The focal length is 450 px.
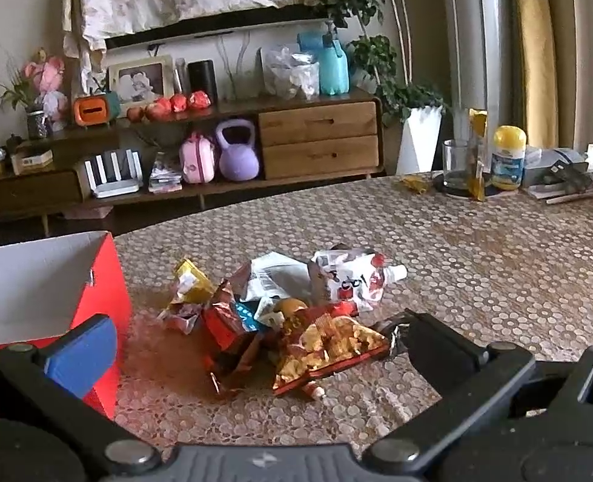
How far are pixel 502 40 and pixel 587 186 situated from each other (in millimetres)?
1239

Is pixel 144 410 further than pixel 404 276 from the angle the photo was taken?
No

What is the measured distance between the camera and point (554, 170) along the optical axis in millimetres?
742

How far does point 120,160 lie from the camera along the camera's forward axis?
1.99 metres

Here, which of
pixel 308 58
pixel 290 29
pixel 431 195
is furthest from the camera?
pixel 290 29

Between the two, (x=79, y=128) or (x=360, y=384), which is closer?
(x=360, y=384)

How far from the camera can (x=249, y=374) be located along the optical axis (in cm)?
41.9

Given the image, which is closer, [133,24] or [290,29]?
[133,24]

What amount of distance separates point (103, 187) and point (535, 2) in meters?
2.09

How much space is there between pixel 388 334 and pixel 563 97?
5.638 ft

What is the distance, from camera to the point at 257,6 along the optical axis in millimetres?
1786

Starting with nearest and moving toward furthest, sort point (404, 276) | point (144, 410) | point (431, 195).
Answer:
point (144, 410)
point (404, 276)
point (431, 195)

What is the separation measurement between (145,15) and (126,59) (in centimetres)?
25.3

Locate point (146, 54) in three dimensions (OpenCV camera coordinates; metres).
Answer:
(-0.715, -0.890, 1.964)

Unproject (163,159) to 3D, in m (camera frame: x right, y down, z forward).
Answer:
(-0.599, -0.365, 1.971)

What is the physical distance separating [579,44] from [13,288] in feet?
6.42

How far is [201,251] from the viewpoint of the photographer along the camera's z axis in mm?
668

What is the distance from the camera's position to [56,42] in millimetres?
1849

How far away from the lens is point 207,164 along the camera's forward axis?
190.5 centimetres

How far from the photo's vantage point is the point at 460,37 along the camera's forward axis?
1.74 meters

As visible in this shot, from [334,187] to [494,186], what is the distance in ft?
1.00

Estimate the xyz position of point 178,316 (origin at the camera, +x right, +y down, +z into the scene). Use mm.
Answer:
(-131, 85, 491)

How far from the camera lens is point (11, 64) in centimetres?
186.8
